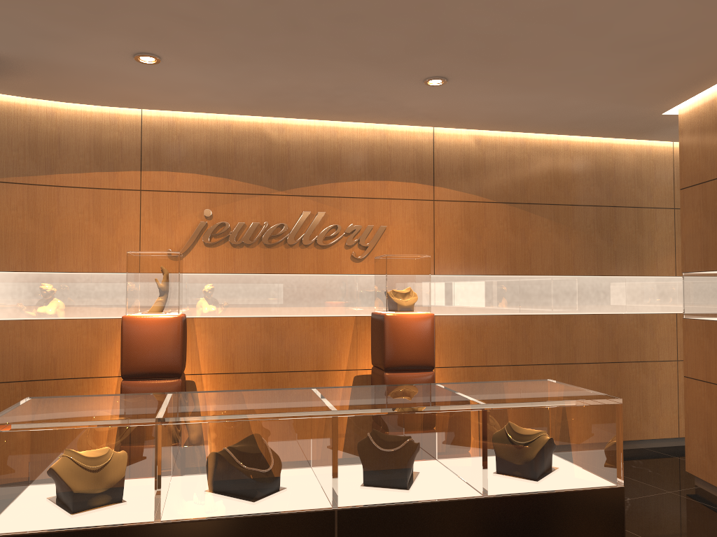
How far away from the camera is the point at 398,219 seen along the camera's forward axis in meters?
6.12

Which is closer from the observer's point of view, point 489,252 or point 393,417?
point 393,417

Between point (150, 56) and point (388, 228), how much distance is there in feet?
8.93

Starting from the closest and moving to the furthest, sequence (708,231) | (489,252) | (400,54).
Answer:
(400,54) < (708,231) < (489,252)

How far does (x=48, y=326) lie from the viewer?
5305 millimetres

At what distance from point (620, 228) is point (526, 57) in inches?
120

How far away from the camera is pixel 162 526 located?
2228mm

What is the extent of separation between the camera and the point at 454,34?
12.9ft

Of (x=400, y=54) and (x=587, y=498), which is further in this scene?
(x=400, y=54)

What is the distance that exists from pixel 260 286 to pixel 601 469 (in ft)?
12.4

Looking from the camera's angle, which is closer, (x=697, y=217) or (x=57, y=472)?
(x=57, y=472)

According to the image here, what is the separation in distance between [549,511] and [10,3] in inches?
151

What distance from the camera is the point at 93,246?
5465 millimetres

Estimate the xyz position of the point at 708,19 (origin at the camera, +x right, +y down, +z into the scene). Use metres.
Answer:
(2.10, -1.49, 3.72)

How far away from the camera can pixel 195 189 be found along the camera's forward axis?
570 centimetres

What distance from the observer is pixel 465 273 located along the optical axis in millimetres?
6251

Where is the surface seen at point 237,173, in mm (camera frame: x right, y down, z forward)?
(-1126, -891, 5790)

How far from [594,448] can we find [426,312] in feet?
9.06

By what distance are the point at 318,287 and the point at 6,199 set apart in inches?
109

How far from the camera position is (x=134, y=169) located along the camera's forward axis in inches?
220

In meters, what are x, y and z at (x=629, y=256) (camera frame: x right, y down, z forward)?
(2.91, -0.12, 6.67)

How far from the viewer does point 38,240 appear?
5296 mm

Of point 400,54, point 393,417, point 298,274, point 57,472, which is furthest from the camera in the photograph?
point 298,274
